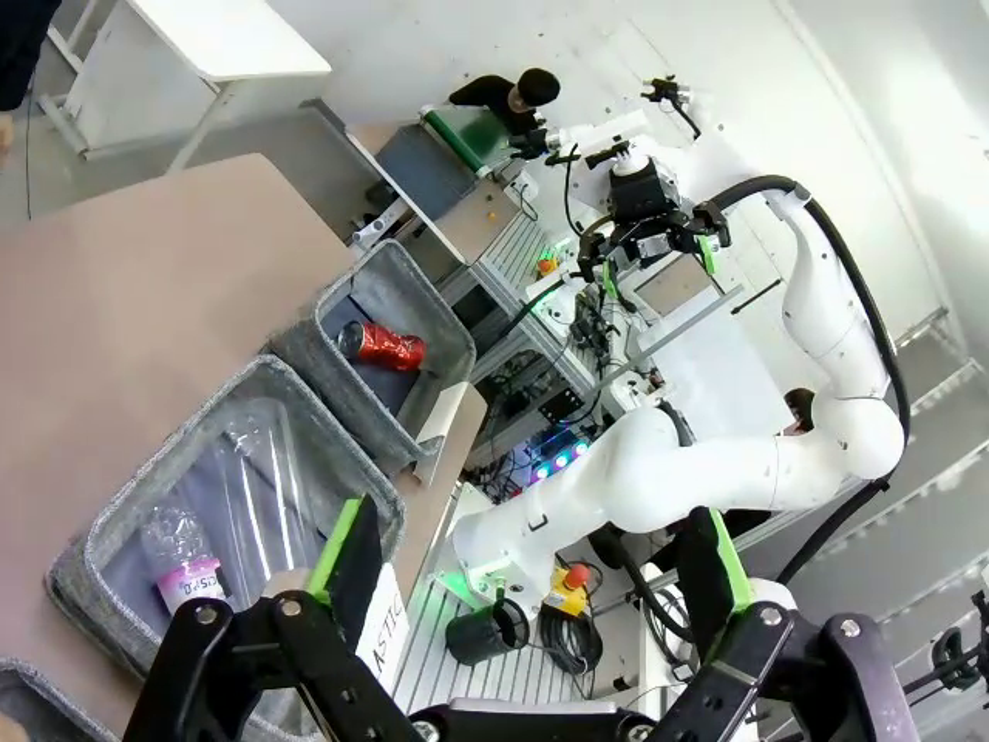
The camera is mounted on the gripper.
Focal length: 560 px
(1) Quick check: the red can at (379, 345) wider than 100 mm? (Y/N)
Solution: N
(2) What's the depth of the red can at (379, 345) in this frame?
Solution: 75.1 cm
